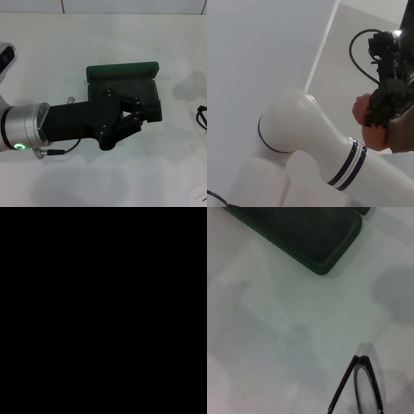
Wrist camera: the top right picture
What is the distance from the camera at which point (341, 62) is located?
6.705 ft

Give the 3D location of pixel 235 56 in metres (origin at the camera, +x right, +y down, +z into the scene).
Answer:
(-0.158, -0.100, 0.822)

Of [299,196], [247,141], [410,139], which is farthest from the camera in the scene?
[299,196]

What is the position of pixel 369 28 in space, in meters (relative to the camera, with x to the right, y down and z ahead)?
(0.313, -0.397, 2.119)

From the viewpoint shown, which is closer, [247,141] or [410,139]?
[247,141]

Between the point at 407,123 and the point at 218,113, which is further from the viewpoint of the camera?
the point at 407,123

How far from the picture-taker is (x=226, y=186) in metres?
0.752

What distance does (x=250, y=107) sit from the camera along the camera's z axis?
2.618 ft

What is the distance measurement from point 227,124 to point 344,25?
56.65 inches

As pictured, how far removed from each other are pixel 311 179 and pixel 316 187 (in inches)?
1.75

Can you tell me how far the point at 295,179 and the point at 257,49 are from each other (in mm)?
1083

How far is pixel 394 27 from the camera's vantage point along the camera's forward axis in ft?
7.028

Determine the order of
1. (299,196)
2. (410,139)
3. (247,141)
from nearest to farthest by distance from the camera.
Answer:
(247,141) < (410,139) < (299,196)

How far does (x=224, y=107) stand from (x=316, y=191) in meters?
1.112

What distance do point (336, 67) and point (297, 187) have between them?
0.640 metres

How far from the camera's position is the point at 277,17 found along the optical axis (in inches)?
33.77

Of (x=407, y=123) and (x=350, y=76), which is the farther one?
(x=350, y=76)

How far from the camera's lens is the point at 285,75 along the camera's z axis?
0.826m

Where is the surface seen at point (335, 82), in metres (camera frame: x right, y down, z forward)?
(0.128, -0.105, 2.007)

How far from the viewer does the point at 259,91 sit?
81.0cm

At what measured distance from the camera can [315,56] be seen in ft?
2.782

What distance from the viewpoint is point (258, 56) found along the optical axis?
2.720 feet

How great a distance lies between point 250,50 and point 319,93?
1.163m
